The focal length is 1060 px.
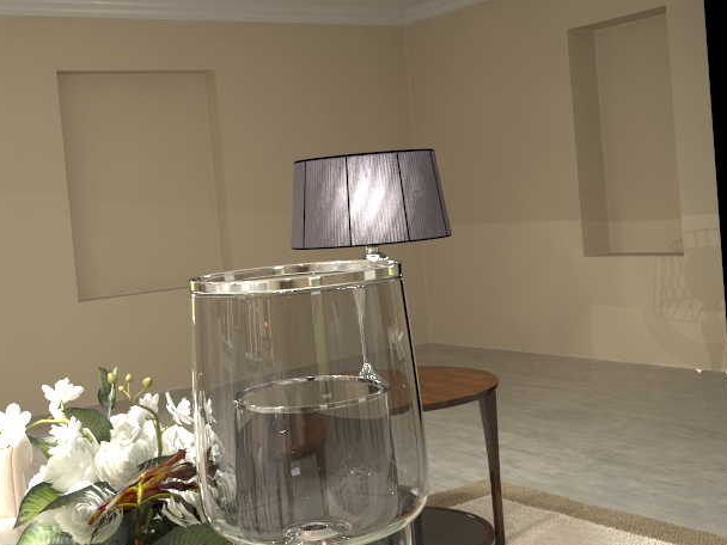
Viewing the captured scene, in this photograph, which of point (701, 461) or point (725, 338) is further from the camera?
point (725, 338)

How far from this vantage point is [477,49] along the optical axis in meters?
6.86

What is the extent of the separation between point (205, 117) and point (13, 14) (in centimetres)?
138

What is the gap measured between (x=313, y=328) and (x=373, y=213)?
72.9 inches

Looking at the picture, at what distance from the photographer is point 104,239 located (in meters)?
6.28

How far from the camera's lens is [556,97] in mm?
6368

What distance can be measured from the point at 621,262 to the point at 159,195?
2.78 m

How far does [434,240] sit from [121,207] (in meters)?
2.25

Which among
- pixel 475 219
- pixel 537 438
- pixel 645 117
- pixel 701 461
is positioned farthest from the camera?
pixel 475 219

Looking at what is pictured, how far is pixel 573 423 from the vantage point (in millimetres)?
4725

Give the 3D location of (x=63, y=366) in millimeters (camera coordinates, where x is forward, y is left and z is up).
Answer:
(5994, 1716, -538)

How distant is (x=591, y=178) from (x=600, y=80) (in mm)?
590

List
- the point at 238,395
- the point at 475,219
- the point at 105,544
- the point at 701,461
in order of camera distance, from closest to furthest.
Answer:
the point at 238,395 → the point at 105,544 → the point at 701,461 → the point at 475,219

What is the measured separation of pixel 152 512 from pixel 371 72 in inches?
227

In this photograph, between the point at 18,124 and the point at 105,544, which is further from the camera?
the point at 18,124

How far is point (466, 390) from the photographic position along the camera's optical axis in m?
2.98

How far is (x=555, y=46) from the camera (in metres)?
6.33

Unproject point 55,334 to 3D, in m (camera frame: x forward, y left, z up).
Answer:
(5.96, 1.76, -0.35)

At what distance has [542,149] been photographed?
6.51 metres

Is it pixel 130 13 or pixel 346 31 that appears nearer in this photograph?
pixel 130 13

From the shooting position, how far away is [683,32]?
5613 mm

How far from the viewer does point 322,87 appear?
703 centimetres

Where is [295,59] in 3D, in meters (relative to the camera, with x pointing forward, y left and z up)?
(6.90, 0.44, 1.40)
